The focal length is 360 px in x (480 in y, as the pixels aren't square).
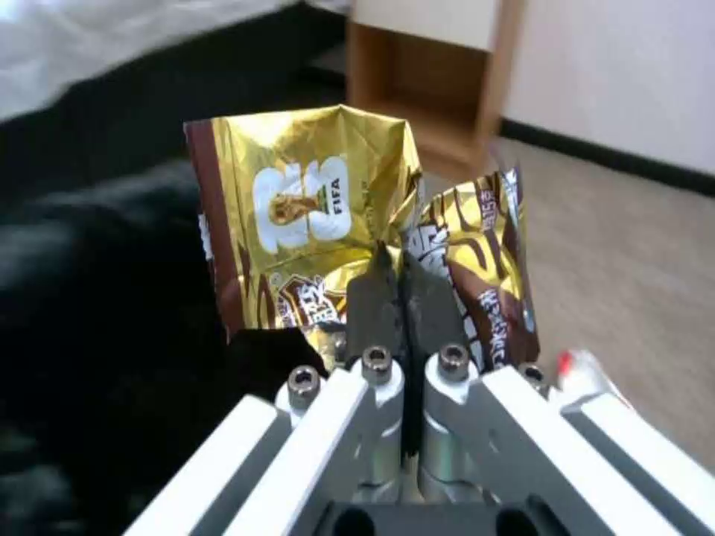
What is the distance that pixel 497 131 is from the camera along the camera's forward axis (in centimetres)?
119.9

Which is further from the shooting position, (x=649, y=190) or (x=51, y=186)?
(x=649, y=190)

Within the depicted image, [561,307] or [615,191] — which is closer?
[561,307]

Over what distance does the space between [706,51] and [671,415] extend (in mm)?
746

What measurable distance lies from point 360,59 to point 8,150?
811 mm

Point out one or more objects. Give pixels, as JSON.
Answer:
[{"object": "crumpled gold-brown foil wrapper", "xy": [328, 217]}]

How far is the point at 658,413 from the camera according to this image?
1.910ft

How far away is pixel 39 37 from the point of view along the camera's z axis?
1.434 ft

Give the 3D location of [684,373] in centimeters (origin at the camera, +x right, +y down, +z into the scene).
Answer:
(57.7, 13.6, 63.0)

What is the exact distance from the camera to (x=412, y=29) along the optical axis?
89.0 cm

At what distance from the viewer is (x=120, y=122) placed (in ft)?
1.977

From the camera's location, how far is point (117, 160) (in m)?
0.616

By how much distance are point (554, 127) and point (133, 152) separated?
1.136m

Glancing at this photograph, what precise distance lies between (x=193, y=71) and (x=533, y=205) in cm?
84.1

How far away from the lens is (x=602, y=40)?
3.206 feet

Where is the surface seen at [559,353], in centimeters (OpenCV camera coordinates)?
(36.8, 11.4, 65.2)

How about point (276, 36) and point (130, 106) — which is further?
point (276, 36)

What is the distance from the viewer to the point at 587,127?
1.075 meters
